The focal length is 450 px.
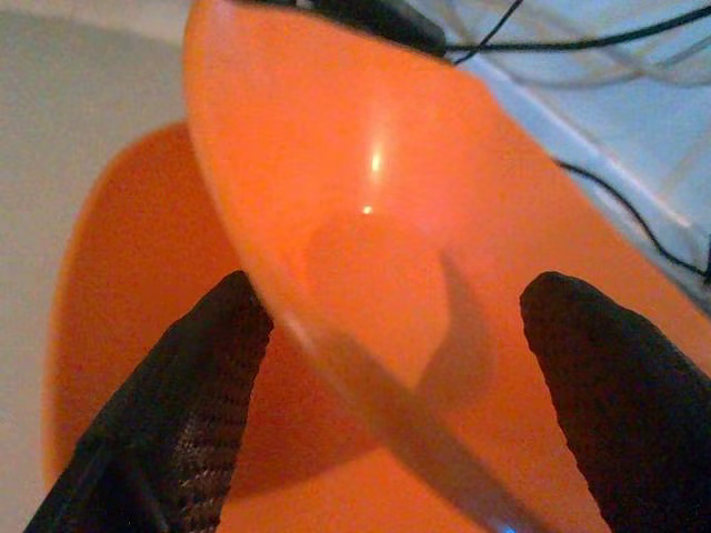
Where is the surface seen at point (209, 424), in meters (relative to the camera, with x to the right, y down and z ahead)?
(-0.023, 0.023, 0.068)

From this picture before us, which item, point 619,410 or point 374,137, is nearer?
point 619,410

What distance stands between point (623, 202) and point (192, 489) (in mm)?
507

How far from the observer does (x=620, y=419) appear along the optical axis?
7.0 cm

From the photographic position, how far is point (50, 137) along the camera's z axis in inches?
5.86

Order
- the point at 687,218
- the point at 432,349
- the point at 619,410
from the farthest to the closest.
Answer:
1. the point at 687,218
2. the point at 432,349
3. the point at 619,410

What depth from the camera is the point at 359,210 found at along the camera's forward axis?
18.1 centimetres

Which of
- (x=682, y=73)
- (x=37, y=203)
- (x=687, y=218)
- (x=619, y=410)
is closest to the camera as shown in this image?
(x=619, y=410)

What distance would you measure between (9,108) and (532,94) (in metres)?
0.42

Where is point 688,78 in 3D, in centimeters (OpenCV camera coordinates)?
(28.9, -17.3, 38.4)

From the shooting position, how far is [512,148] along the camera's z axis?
0.686ft

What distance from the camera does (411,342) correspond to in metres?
0.17

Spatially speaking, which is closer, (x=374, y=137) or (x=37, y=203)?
(x=37, y=203)

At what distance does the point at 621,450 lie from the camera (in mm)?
70

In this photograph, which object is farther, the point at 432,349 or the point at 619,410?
the point at 432,349

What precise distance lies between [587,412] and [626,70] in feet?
1.39

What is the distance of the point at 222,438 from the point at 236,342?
0.051ft

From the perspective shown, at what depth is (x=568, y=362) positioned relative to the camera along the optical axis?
86mm

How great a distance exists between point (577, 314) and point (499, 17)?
1.282 ft

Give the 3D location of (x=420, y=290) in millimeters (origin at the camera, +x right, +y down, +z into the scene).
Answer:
(26, 7, 186)

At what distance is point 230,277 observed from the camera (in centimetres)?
8.8

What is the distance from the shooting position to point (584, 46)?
0.34 m
